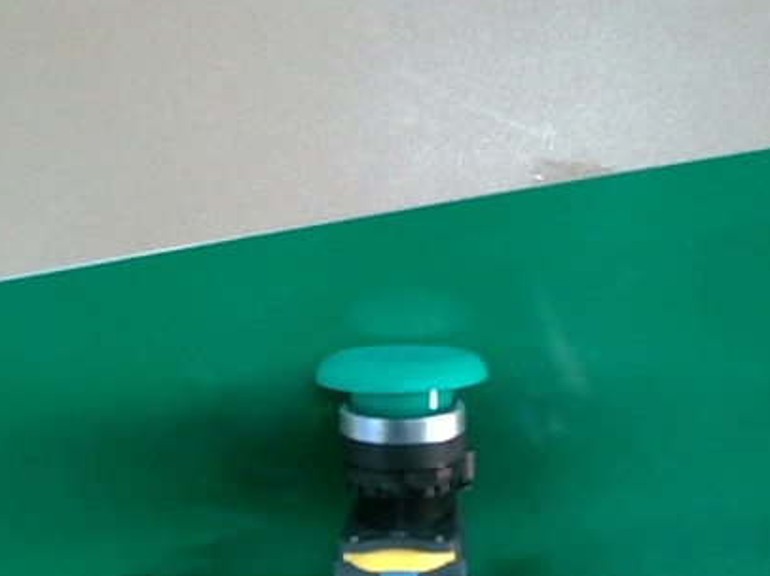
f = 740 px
Prompt: wondering how long the green-capped button at <395, 379> is
Answer in inches.
Response: ~1.5 inches

Prompt: What's the camera's distance to the green tray at <698, 332>? Answer in inches.
Response: ~7.1 inches

Prompt: What's the distance from my viewpoint to the green-capped button at <395, 379>? Answer in inches.
Response: ~6.5 inches

